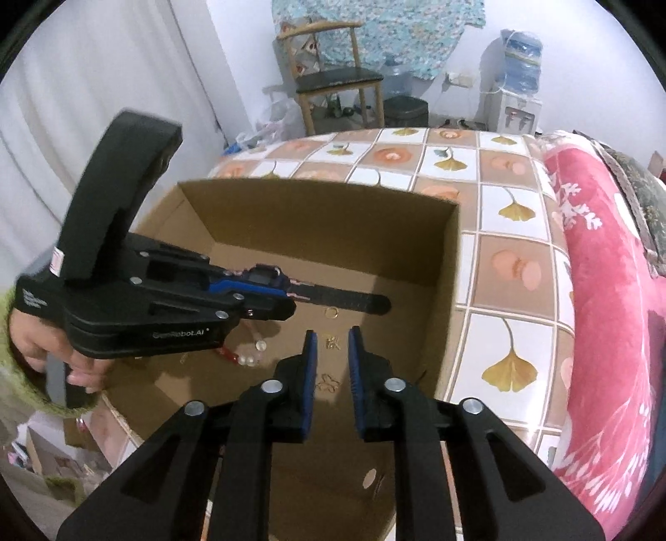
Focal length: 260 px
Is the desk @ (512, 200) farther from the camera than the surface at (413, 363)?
Yes.

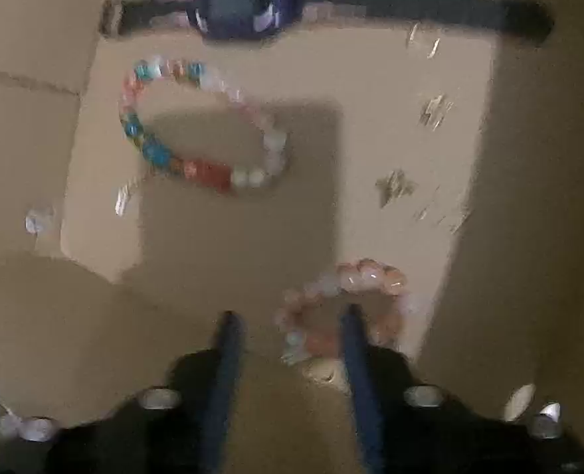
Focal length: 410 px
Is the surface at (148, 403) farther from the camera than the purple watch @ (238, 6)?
No.

